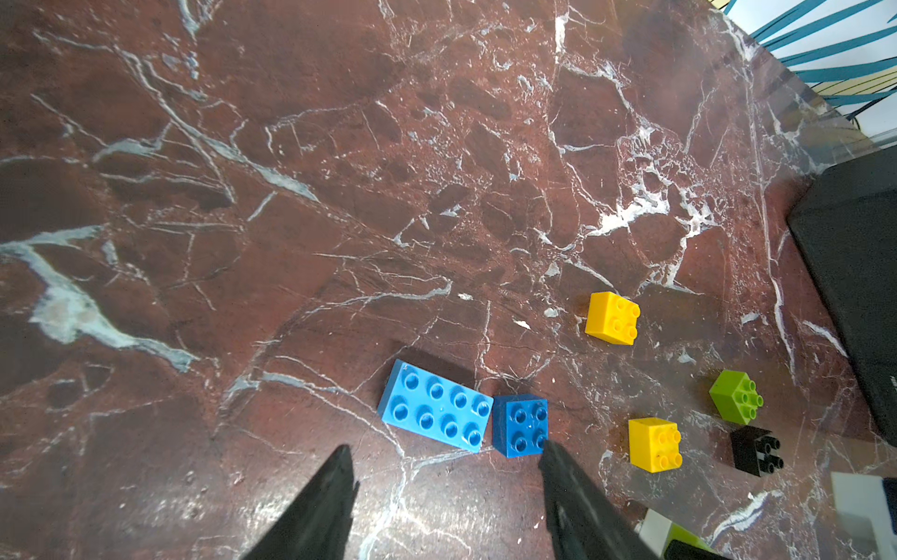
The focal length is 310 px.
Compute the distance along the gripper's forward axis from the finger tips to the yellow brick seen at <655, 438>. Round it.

~0.10 m.

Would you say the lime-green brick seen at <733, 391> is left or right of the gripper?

Right.

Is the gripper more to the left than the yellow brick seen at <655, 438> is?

Yes.

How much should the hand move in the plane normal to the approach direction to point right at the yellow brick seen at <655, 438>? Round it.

Right: 0.16 m, down: 0.12 m.

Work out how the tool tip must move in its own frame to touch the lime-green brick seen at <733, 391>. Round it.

Right: 0.26 m, down: 0.13 m, forward: 0.15 m.

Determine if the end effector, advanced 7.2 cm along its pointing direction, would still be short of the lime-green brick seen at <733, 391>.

Yes.

